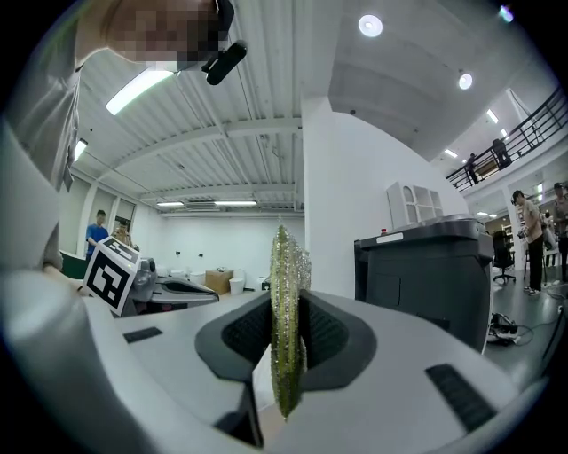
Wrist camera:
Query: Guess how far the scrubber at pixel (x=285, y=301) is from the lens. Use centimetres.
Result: 8.1 cm
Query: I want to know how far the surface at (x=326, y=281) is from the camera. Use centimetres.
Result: 61.4 cm
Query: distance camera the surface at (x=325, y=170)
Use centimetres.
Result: 75.1 cm
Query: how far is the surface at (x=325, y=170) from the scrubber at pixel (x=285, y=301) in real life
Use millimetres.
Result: 801 mm
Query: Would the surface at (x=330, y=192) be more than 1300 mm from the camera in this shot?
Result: no
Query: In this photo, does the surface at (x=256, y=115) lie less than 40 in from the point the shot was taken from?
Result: no
